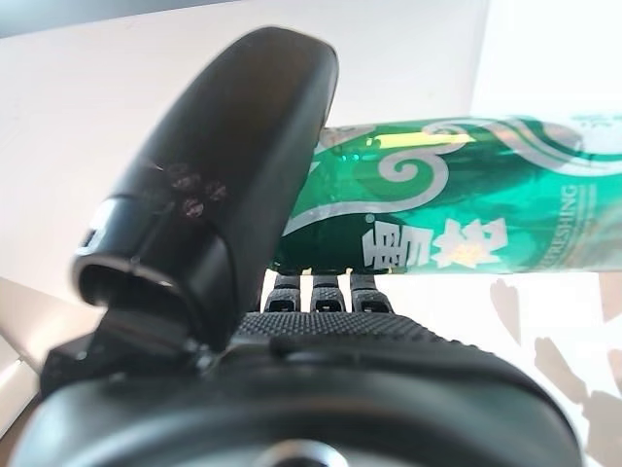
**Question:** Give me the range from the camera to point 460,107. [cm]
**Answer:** 26.0

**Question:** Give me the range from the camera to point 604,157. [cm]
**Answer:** 9.2

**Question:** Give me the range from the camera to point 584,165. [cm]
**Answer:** 9.3

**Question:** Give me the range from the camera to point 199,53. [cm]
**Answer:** 27.2

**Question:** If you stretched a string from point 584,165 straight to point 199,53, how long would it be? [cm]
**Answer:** 29.1

